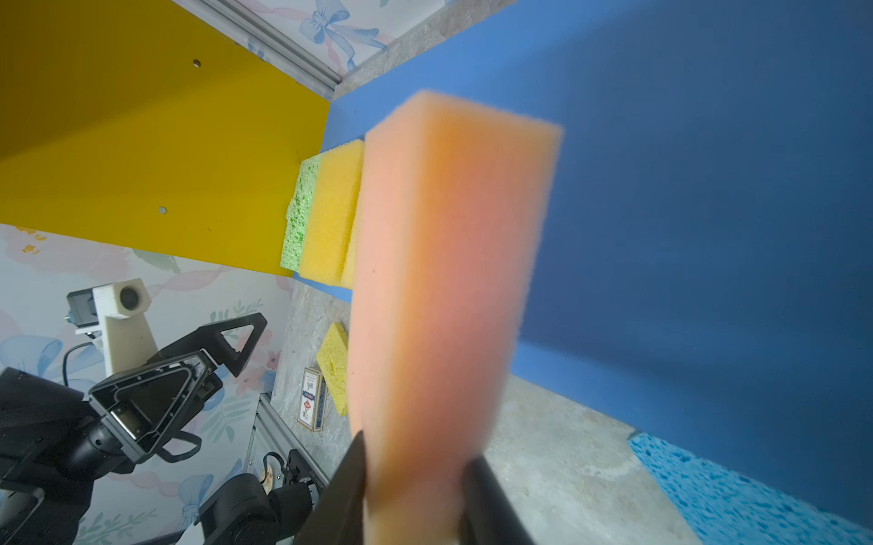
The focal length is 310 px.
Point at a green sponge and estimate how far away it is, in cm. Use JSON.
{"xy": [292, 243], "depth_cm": 32.4}
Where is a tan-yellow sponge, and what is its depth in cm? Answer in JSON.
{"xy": [332, 356], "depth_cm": 50.3}
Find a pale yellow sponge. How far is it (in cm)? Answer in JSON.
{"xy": [338, 186], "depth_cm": 25.6}
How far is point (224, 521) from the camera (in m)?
0.384
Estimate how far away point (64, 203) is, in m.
0.234
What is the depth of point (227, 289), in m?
0.652
